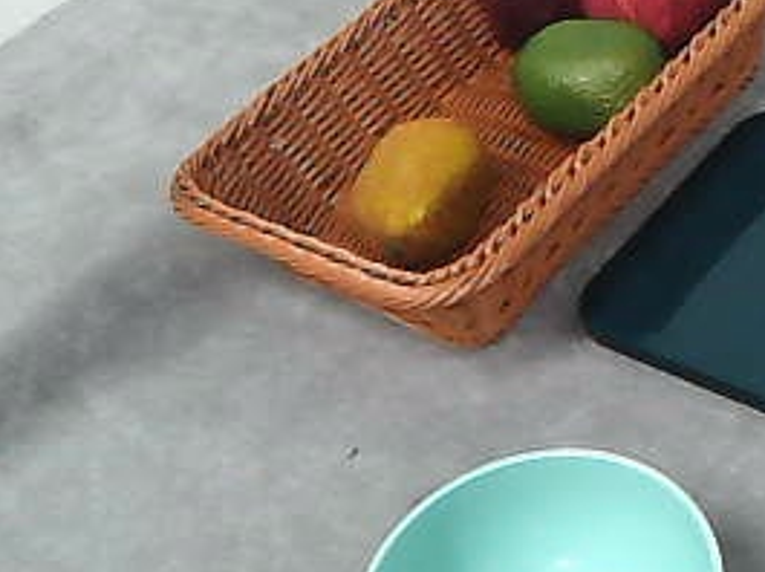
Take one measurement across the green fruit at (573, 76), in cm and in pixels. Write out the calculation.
True size ≈ 6.3 cm
Edge pixels: (531, 119), (627, 23)
Size in the image = √((627 - 531)² + (119 - 23)²) = 136 px
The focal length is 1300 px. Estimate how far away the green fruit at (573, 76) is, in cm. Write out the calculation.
Depth = focal length · true size / size in the image = 1300 · 6.3 / 136 = 60.2 cm
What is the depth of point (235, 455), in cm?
56.4
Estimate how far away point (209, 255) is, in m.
0.67
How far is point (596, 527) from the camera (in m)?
0.45
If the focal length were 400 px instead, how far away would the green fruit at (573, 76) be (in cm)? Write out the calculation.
Depth = focal length · true size / size in the image = 400 · 6.3 / 136 = 18.5 cm
